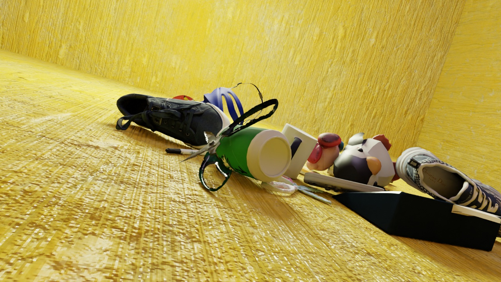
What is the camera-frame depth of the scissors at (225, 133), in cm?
58.3
